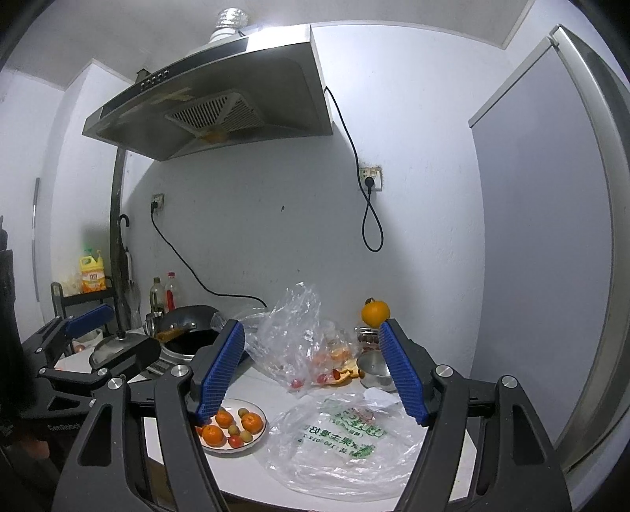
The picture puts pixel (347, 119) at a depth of eighty-six centimetres.
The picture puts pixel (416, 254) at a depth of eighty-four centimetres.
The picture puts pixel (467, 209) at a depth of seventy-nine centimetres.
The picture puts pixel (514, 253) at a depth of forty-five centimetres.
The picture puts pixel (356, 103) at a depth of eighty-five centimetres.
